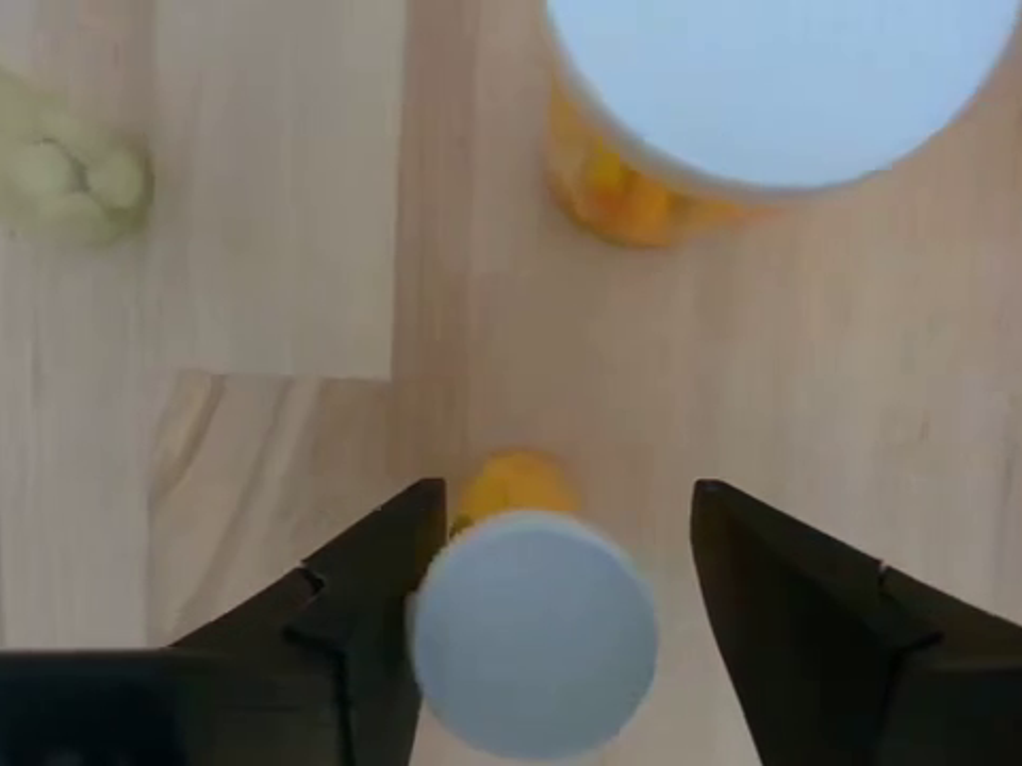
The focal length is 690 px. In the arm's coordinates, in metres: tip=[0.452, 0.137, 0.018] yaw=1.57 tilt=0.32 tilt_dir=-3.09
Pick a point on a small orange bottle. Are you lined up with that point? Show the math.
Small orange bottle: pixel (533, 635)
Where the gripper would land: (583, 504)
Offset right in the image ≈ -0.009 m
Offset up in the image ≈ -0.006 m
Image right, in the arm's axes = (cos(yaw), sin(yaw)) = (cos(1.57), sin(1.57)) = (0.001, 1.000)
Image up, in the arm's axes = (-sin(yaw), cos(yaw)) = (-1.000, 0.001)
Move = offset right * image right + offset up * image up = -0.009 * (0.001, 1.000) + (-0.006) * (-1.000, 0.001) = (0.006, -0.009) m
New position = tip + move = (0.452, 0.137) + (0.006, -0.009) = (0.458, 0.128) m
Length of the move = sqrt(0.006^2 + (-0.009)^2) = 0.011 m
Lined up (within 0.02 m)? 0.011 < 0.02, so yes
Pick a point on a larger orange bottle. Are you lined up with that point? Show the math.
Larger orange bottle: pixel (771, 86)
Where the gripper would land: (583, 504)
Offset right in the image ≈ 0.014 m
Offset up in the image ≈ 0.048 m
Image right, in the arm's axes = (cos(yaw), sin(yaw)) = (cos(1.57), sin(1.57)) = (0.001, 1.000)
Image up, in the arm's axes = (-sin(yaw), cos(yaw)) = (-1.000, 0.001)
Move = offset right * image right + offset up * image up = 0.014 * (0.001, 1.000) + 0.048 * (-1.000, 0.001) = (-0.048, 0.014) m
New position = tip + move = (0.452, 0.137) + (-0.048, 0.014) = (0.404, 0.151) m
Length of the move = sqrt((-0.048)^2 + 0.014^2) = 0.050 m
Lined up (within 0.02 m)? 0.050 >= 0.02, so no
